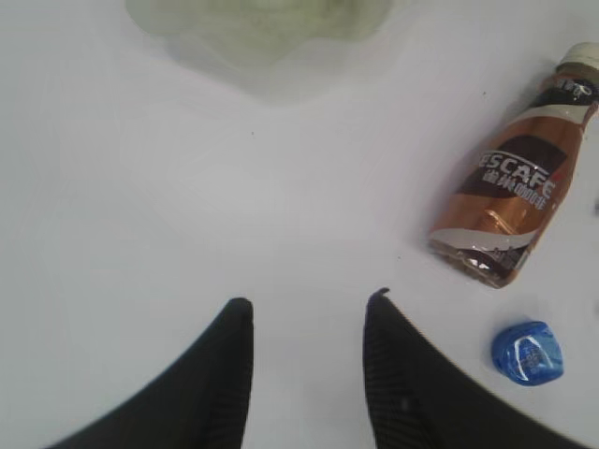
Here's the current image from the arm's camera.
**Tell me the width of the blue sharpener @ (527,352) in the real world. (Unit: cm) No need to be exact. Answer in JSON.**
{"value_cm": 4}

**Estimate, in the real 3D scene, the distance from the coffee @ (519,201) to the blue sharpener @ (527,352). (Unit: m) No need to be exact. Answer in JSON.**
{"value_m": 0.10}

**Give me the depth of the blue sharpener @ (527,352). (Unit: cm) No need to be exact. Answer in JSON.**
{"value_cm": 30}

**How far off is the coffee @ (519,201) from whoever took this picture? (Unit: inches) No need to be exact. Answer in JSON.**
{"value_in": 11}

